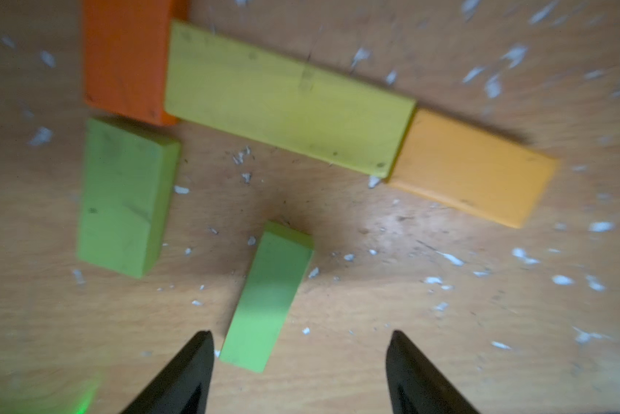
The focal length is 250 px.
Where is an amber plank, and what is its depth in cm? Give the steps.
Location: (474, 167)
Edges: (402, 145), (541, 196)
Size in the image = √((541 − 402)² + (196 − 145)²) = 148 px
Real size ≈ 5.9 cm
Distance = focal length × real size / size in the image = 250 × 5.9 / 148 = 10.0 cm
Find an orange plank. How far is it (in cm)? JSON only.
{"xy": [124, 50], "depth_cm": 8.4}
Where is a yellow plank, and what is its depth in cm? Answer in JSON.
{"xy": [283, 100], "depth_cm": 8.9}
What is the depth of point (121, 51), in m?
0.084
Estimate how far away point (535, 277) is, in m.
0.125
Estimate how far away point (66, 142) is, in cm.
10.6
